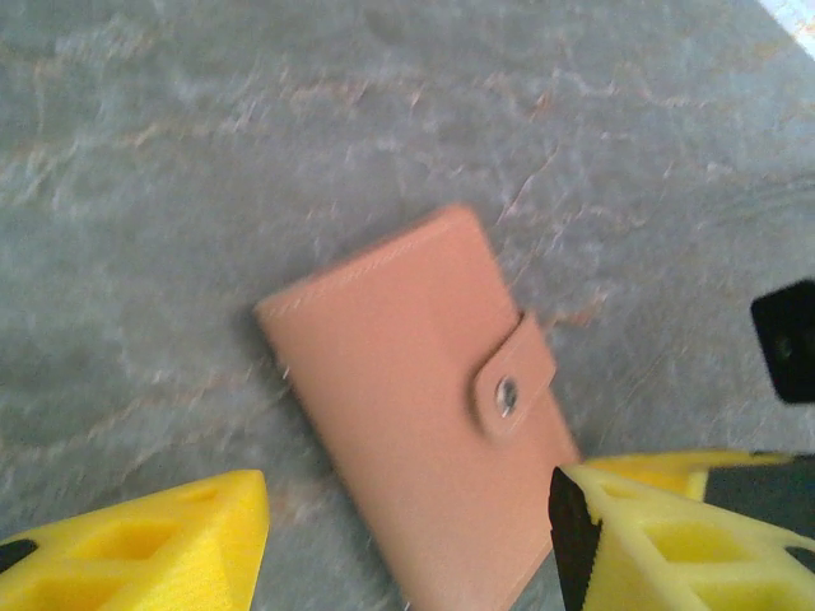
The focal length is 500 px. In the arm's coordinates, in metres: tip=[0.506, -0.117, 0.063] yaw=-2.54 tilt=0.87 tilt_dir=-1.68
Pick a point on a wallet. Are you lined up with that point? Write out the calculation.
Wallet: at (405, 346)
Spot straight below the gripper: (303, 464)
Error right in the picture: about 0.018 m
Error up in the picture: about 0.029 m
Picture right, in the arm's axes = (cos(yaw), sin(yaw)) = (cos(-2.54), sin(-2.54)) = (-0.824, -0.566)
Picture up, in the arm's axes = (-sin(yaw), cos(yaw)) = (0.566, -0.824)
Move = error right * picture right + error up * picture up = 0.018 * (-0.824, -0.566) + 0.029 * (0.566, -0.824) = (0.002, -0.034) m
Goal = tip + move = (0.506, -0.117) + (0.002, -0.034) = (0.508, -0.151) m
Distance to move = sqrt(0.002^2 + (-0.034)^2) = 0.034 m
Lined up (within 0.02 m)? 0.034 >= 0.02, so no
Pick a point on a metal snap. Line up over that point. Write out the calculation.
Metal snap: at (507, 388)
Spot straight below the gripper: (303, 464)
Error right in the picture: about 0.051 m
Error up in the picture: about 0.018 m
Picture right, in the arm's axes = (cos(yaw), sin(yaw)) = (cos(-2.54), sin(-2.54)) = (-0.824, -0.566)
Picture up, in the arm's axes = (-sin(yaw), cos(yaw)) = (0.566, -0.824)
Move = error right * picture right + error up * picture up = 0.051 * (-0.824, -0.566) + 0.018 * (0.566, -0.824) = (-0.032, -0.044) m
Goal = tip + move = (0.506, -0.117) + (-0.032, -0.044) = (0.474, -0.161) m
Distance to move = sqrt((-0.032)^2 + (-0.044)^2) = 0.054 m
Lined up before moving (within 0.02 m)? 0.054 >= 0.02, so no
